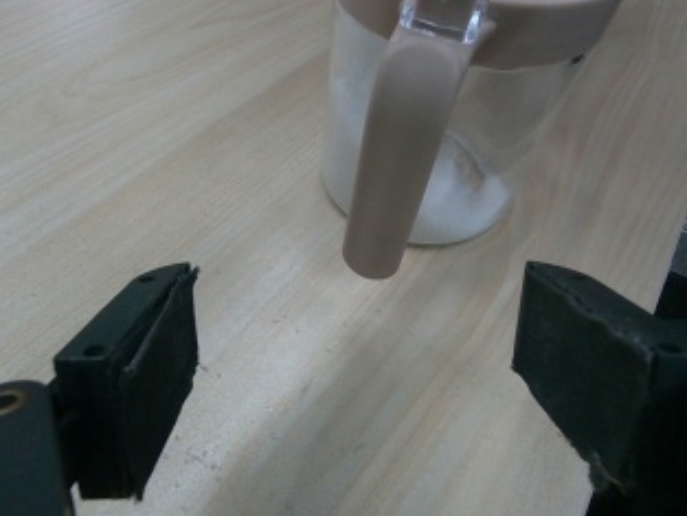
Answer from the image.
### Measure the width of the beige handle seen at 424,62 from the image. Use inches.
0.7 inches

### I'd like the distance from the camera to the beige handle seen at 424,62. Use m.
0.100 metres

